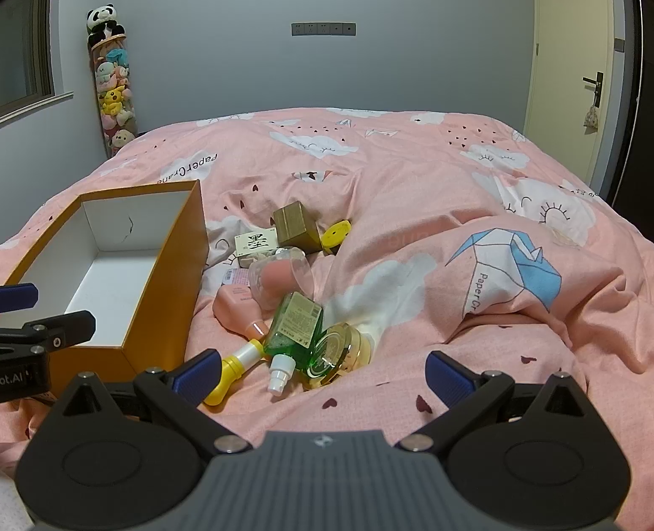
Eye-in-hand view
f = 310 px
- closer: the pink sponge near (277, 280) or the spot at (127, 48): The pink sponge near (277, 280).
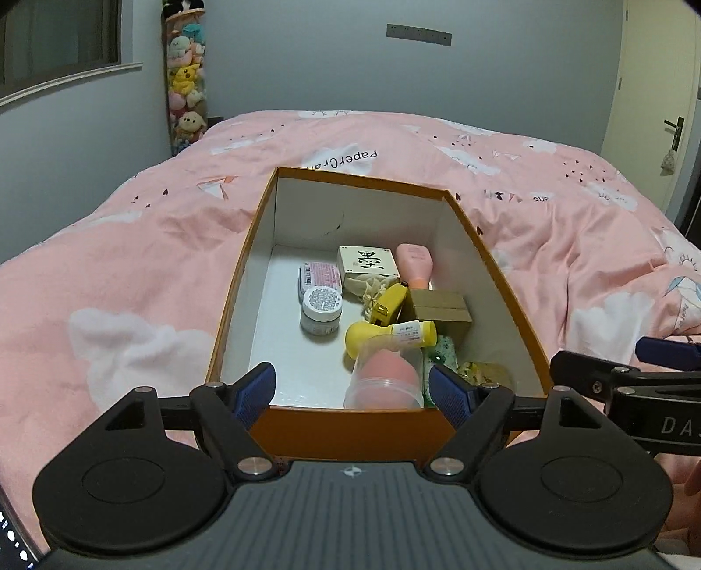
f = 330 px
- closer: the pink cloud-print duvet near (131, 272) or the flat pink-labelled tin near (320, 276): The pink cloud-print duvet.
